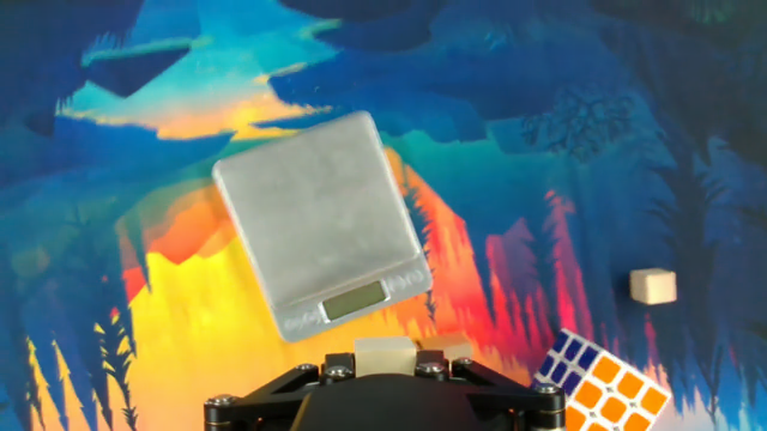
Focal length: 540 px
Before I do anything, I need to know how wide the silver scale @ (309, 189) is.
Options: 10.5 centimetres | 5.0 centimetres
10.5 centimetres
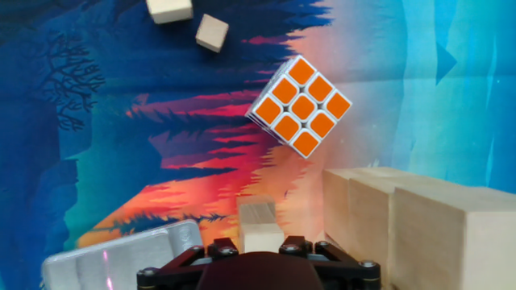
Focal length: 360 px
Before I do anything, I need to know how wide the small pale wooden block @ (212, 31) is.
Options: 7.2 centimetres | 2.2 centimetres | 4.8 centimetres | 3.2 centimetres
2.2 centimetres
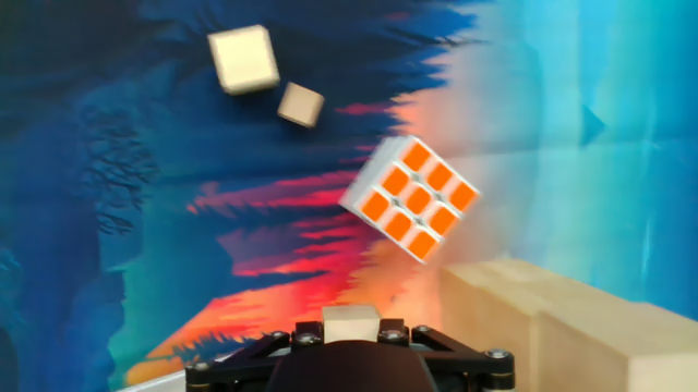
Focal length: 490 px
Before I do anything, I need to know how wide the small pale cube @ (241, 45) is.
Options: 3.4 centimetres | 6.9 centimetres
3.4 centimetres
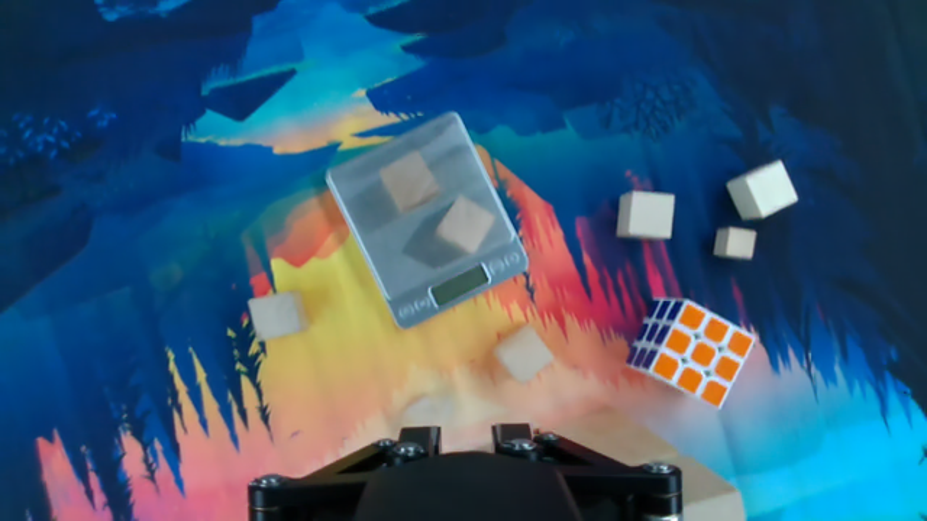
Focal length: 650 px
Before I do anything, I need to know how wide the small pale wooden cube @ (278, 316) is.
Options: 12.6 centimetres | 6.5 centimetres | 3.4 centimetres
3.4 centimetres
